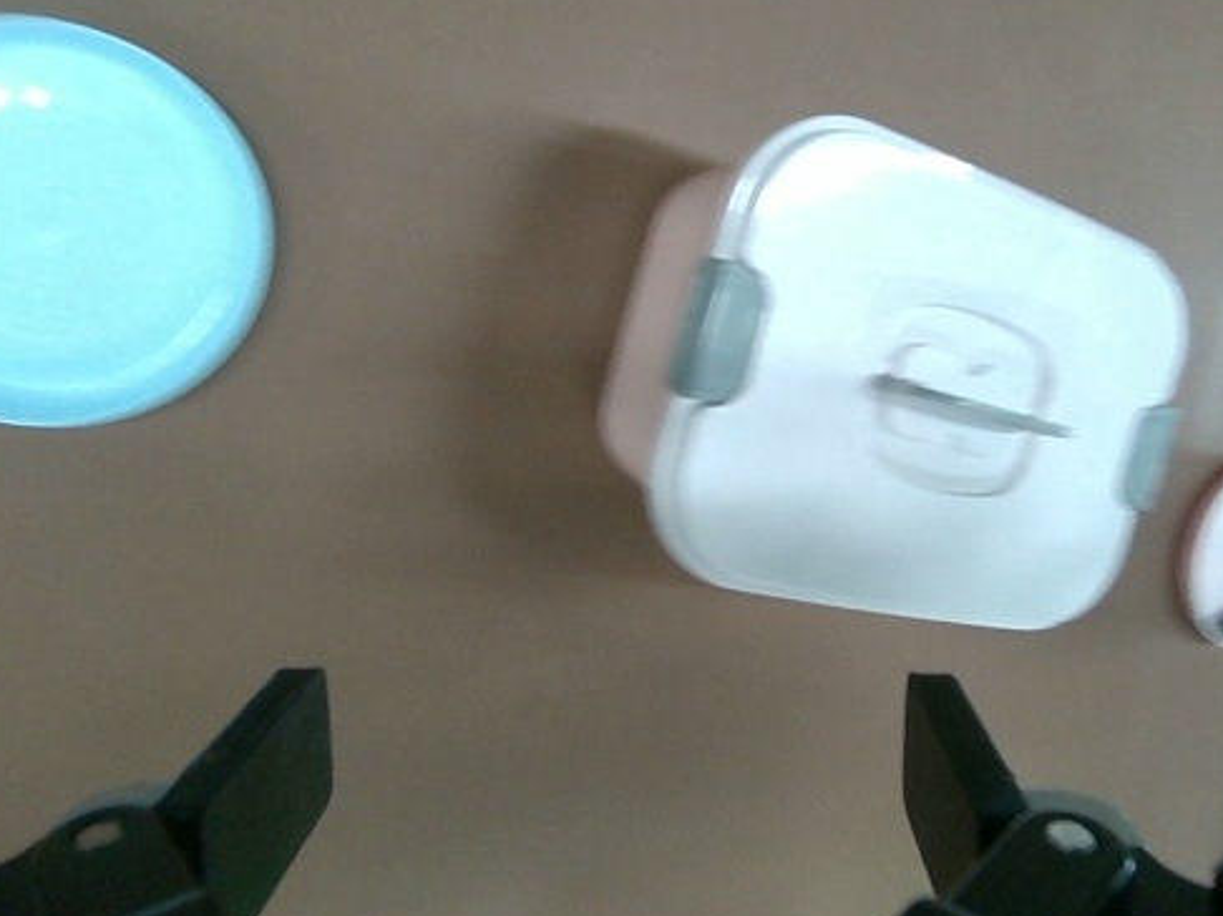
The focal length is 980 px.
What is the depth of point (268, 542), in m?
0.52
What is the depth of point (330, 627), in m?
0.54
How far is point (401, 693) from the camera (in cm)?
56.7
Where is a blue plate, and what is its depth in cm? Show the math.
Pixel: (69, 210)
Opposite edges: (69, 23), (69, 424)
Apparent size = 424 - 23 = 401 px
Actual size ≈ 18.4 cm
Distance = focal length * actual size / apparent size = 980 * 18.4 / 401 = 45.0 cm
